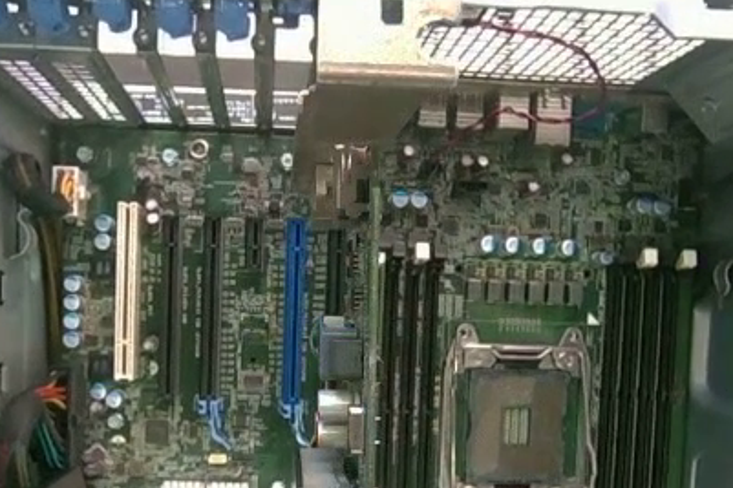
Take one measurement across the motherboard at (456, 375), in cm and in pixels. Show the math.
True size ≈ 31.4 cm
Edges: (67, 360), (684, 384)
Size in the image = √((684 - 67)² + (384 - 360)²) = 617 px
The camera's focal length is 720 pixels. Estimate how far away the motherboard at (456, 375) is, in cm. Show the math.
Distance = focal length × true size / size in the image = 720 × 31.4 / 617 = 36.6 cm
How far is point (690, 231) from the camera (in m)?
0.367
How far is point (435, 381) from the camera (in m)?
0.365
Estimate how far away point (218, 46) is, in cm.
25.0
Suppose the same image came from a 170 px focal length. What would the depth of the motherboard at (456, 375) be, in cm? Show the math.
Distance = focal length × true size / size in the image = 170 × 31.4 / 617 = 8.7 cm
